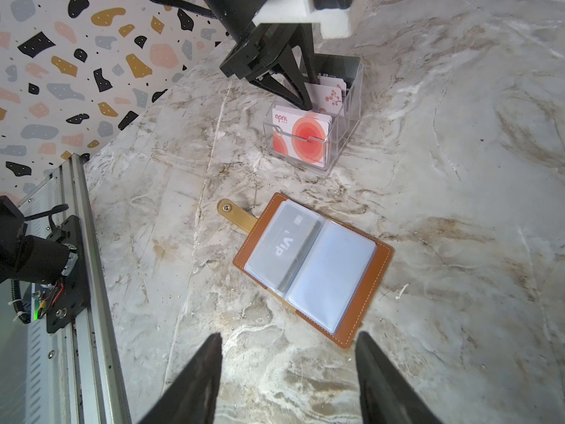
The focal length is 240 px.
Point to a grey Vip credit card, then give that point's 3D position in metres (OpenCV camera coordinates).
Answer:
(285, 246), at (0.004, 0.037, 0.275)

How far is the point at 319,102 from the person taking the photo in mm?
294

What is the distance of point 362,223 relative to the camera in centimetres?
26.5

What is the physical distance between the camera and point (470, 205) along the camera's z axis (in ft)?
0.759

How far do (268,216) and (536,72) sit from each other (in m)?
0.348

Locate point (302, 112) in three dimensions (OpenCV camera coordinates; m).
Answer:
(0.025, -0.116, 0.295)

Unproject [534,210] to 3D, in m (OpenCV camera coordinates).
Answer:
(0.231, -0.002, 0.211)

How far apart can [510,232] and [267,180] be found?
0.885ft

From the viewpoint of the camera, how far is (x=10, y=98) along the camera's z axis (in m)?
0.488

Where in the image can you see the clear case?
(352, 110)

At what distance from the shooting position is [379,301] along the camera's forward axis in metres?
0.228

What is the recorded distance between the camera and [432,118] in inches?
11.22

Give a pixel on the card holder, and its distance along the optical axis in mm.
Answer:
(311, 269), 251 mm

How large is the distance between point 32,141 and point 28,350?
1.397 ft

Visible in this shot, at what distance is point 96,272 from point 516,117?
1.967 feet

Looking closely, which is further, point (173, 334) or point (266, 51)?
point (173, 334)

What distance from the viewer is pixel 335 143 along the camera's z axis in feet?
0.967

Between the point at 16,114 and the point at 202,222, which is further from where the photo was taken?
the point at 16,114

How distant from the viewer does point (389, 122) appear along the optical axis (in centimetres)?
30.5

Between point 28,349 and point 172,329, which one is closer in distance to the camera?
point 172,329

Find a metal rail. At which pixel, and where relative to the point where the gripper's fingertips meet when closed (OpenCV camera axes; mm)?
(94,294), offset (-285, 67, 273)
